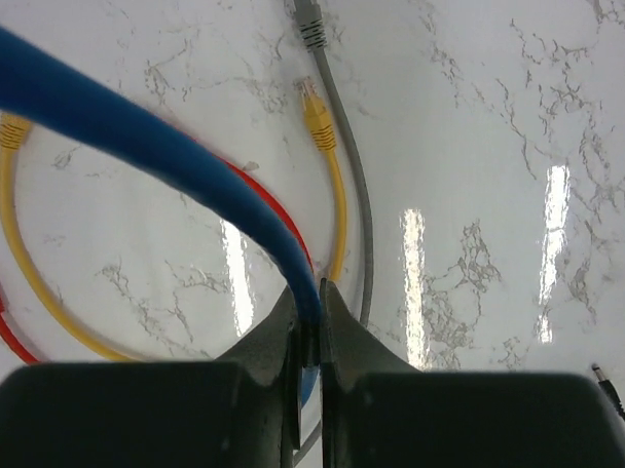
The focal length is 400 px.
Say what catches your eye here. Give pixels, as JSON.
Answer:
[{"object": "blue cable", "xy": [135, 135]}]

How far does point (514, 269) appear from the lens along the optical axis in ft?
0.912

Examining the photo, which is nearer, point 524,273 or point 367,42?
point 367,42

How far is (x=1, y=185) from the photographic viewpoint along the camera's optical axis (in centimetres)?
24.1

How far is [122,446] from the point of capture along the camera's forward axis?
30 mm

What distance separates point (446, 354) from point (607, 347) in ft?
0.412

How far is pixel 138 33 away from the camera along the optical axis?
0.228m

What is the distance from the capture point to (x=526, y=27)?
9.47 inches

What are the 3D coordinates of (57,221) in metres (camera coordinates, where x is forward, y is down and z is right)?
(0.250, -0.008, -0.159)

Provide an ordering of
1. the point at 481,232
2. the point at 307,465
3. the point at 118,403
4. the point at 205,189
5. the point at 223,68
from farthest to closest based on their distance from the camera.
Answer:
1. the point at 307,465
2. the point at 481,232
3. the point at 223,68
4. the point at 205,189
5. the point at 118,403

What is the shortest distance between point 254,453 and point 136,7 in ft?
0.834

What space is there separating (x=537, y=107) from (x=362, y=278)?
0.156 meters

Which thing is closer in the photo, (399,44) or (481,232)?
(399,44)

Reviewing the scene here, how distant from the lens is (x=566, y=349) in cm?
29.7

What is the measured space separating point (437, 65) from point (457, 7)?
1.32 inches

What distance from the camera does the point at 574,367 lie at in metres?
0.301

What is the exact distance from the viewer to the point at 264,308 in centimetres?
27.3

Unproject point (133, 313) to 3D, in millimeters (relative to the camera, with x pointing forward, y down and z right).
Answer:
(268, 53, -120)
